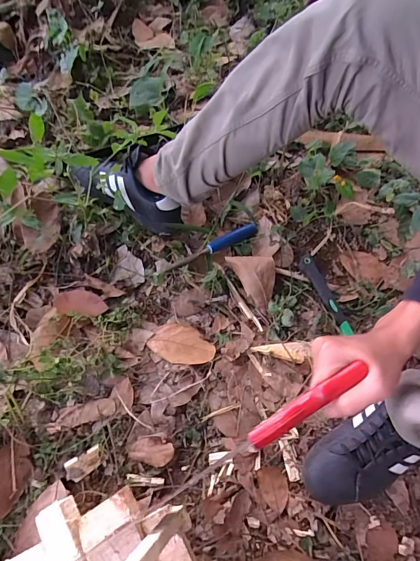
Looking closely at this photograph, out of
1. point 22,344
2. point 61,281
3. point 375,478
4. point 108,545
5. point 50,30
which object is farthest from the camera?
point 50,30

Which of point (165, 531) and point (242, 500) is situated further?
point (242, 500)

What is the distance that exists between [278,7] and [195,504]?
1.10 meters

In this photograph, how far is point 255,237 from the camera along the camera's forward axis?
718 mm

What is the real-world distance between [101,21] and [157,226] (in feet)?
2.48

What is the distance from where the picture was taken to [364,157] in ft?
2.62

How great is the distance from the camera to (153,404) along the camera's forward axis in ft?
1.92

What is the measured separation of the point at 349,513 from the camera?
1.722ft

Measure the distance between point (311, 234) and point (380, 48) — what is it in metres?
0.38

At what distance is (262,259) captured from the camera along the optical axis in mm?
665

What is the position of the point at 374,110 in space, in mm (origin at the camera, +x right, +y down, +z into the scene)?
(195, -200, 428)

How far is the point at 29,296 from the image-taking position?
0.69 meters

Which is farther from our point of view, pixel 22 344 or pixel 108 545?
pixel 22 344

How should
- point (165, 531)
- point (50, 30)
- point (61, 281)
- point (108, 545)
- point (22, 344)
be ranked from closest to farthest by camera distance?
1. point (165, 531)
2. point (108, 545)
3. point (22, 344)
4. point (61, 281)
5. point (50, 30)

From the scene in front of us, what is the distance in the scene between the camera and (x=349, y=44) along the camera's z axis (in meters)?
0.40

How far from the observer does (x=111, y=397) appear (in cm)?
59.8

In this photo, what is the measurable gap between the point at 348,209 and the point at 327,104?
12.37 inches

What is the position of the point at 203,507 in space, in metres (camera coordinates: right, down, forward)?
(-0.009, 0.336, 0.531)

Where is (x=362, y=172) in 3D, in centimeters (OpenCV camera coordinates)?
(31.3, -22.0, 74.1)

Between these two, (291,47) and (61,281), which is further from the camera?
(61,281)

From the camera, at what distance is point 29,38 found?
3.440 feet

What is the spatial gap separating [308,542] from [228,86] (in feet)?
2.15

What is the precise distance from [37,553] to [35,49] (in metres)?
1.15
